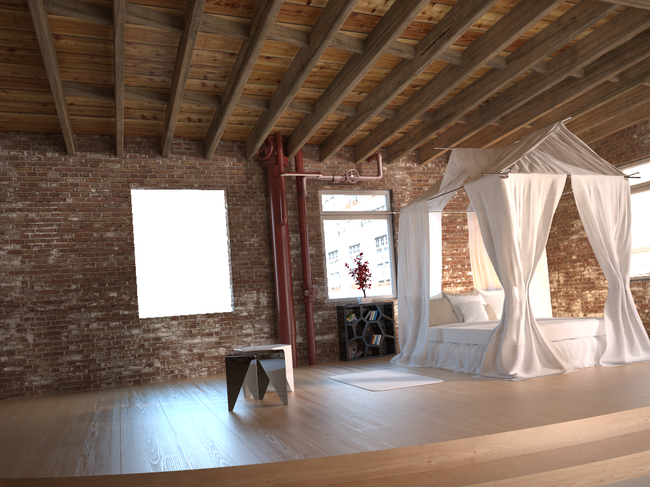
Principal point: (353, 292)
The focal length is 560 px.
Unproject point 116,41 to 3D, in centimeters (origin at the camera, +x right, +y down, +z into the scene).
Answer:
(-203, -214, 477)

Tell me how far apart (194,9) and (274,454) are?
137 inches

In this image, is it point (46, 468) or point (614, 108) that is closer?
point (46, 468)

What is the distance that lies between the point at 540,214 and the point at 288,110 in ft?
11.4

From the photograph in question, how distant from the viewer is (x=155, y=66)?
581 centimetres

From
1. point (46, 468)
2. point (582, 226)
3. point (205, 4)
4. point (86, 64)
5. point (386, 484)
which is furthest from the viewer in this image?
point (582, 226)

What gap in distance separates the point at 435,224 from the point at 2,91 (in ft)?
17.9

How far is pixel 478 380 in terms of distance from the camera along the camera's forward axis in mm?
5721

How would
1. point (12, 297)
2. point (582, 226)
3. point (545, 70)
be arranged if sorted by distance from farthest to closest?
1. point (582, 226)
2. point (12, 297)
3. point (545, 70)

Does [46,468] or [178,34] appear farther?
[178,34]

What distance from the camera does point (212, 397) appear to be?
232 inches

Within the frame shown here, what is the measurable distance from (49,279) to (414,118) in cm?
513

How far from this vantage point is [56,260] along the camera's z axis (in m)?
7.25

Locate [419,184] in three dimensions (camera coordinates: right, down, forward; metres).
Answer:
(1.12, -1.81, 9.39)

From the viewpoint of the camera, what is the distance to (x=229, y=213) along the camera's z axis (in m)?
8.13

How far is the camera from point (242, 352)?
5347mm

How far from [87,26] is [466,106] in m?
4.35

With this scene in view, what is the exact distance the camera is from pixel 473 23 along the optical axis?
5.03 m

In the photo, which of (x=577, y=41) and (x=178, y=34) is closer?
(x=178, y=34)

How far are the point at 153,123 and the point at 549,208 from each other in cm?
504

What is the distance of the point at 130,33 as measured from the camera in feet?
16.9

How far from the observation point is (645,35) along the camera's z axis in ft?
19.7

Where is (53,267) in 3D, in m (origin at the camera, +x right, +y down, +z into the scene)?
(-3.86, -0.32, 7.23)
